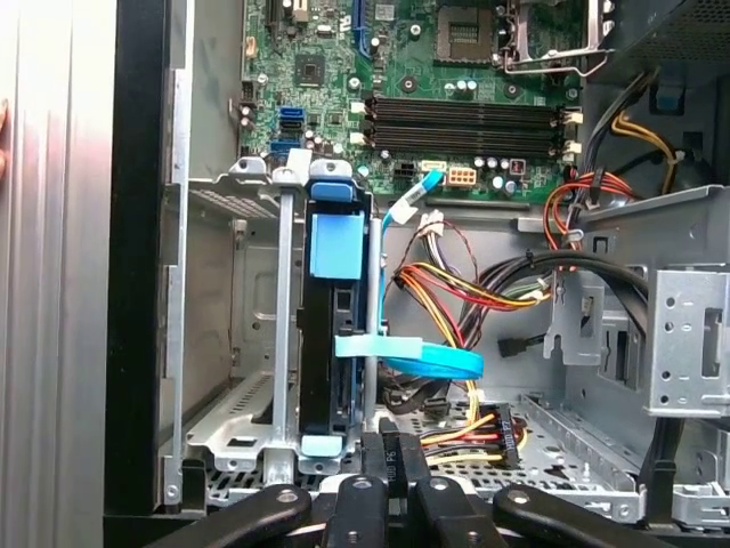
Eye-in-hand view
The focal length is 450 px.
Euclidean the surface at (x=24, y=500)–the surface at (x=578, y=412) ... 43.3 cm.
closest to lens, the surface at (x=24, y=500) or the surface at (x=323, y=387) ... The surface at (x=323, y=387).
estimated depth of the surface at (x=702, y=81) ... 33.1 cm.
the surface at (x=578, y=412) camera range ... 31.8 cm.
